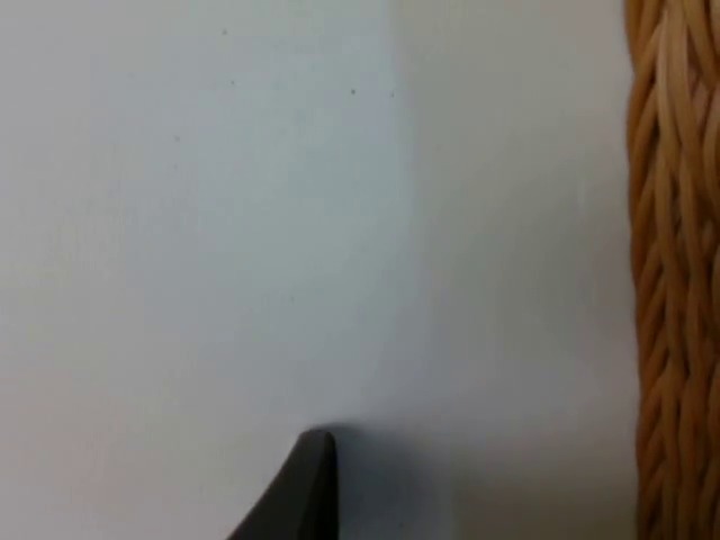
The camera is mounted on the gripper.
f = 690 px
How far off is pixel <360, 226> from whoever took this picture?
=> 0.115 meters.
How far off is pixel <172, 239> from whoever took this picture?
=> 0.107 meters.
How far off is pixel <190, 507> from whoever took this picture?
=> 0.115 meters.
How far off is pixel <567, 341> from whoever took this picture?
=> 0.130 meters.
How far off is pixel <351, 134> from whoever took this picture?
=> 0.112 meters.
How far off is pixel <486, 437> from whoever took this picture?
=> 0.128 meters.
